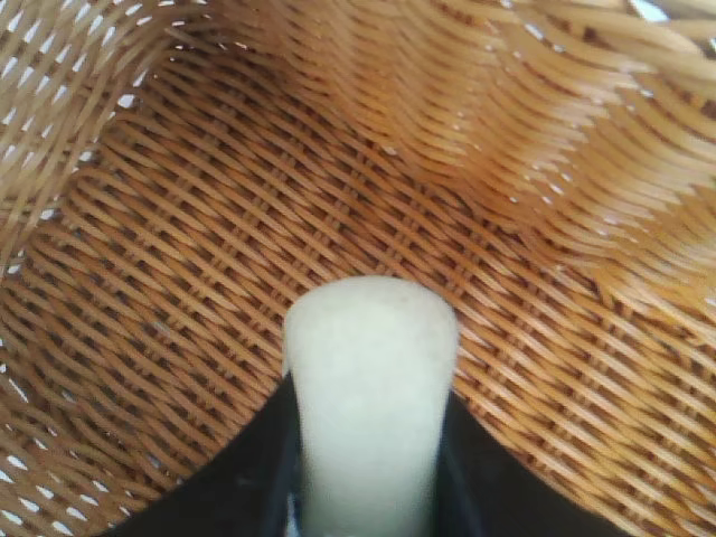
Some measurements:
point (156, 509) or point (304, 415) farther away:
point (304, 415)
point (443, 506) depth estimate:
8 cm
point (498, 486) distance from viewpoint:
8 cm
